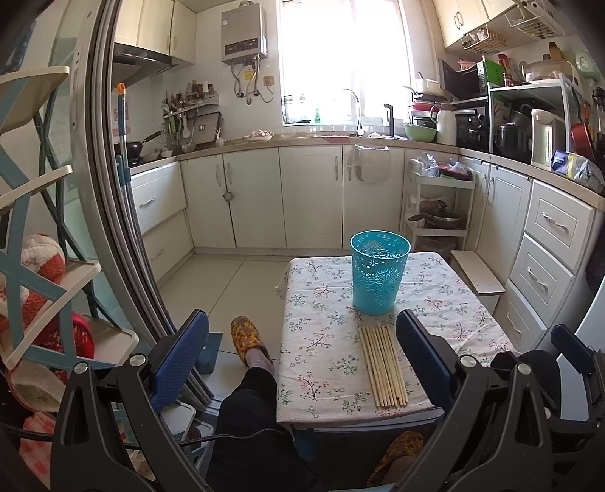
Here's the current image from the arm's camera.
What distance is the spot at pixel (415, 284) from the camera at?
about 57.7 cm
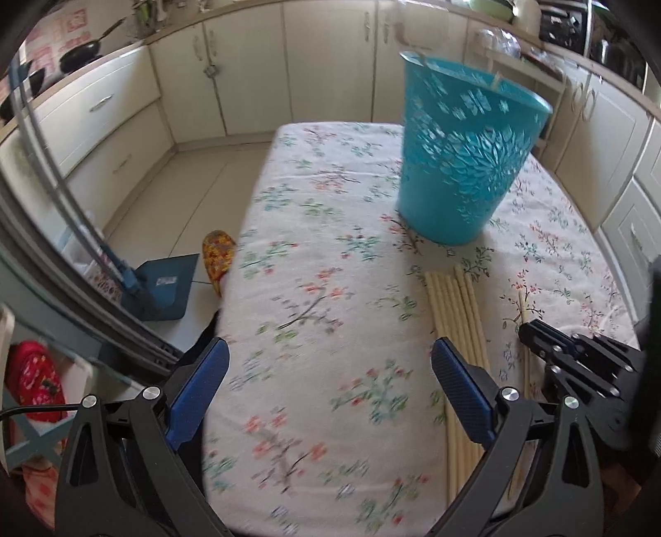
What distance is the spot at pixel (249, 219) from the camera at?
about 24.9 cm
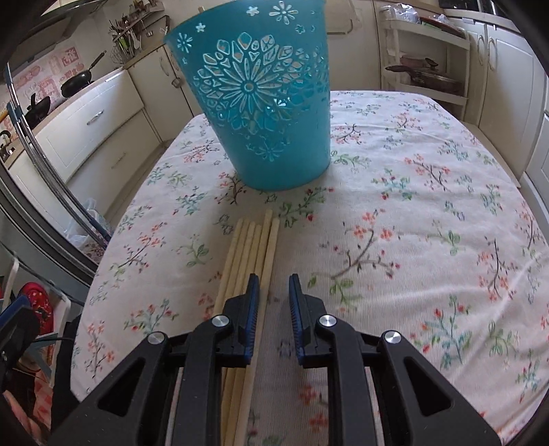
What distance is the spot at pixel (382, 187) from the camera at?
about 16.4 cm
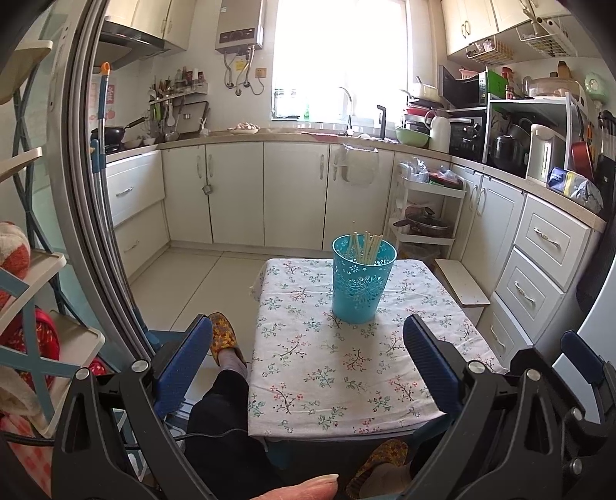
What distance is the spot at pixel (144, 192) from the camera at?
about 115.6 cm
